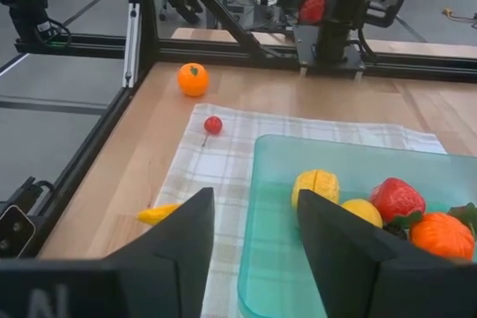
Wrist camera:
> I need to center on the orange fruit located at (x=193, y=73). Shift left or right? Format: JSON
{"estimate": "left"}
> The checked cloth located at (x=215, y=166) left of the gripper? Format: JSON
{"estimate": true}
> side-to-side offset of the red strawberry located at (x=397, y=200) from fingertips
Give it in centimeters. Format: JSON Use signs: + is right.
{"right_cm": 15.1}
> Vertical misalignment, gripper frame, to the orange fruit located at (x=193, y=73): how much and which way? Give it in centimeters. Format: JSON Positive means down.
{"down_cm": -2.0}
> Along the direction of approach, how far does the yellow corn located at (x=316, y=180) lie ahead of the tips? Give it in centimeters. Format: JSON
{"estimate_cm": 17.3}
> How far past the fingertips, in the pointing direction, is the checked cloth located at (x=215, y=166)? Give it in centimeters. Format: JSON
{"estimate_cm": 24.4}
